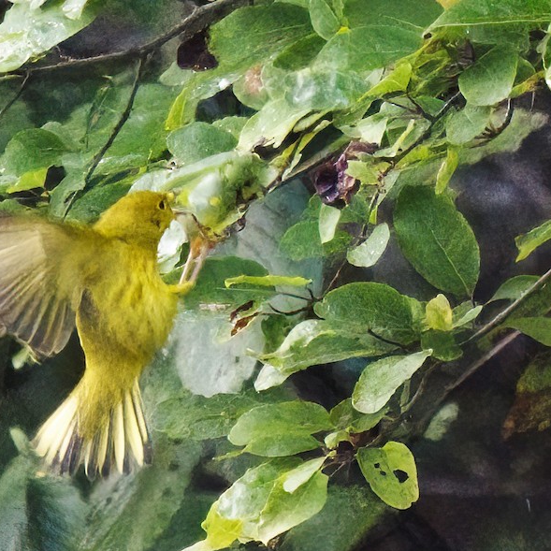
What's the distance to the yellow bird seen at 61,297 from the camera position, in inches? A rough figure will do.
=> 22in
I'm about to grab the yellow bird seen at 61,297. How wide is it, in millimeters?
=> 74mm
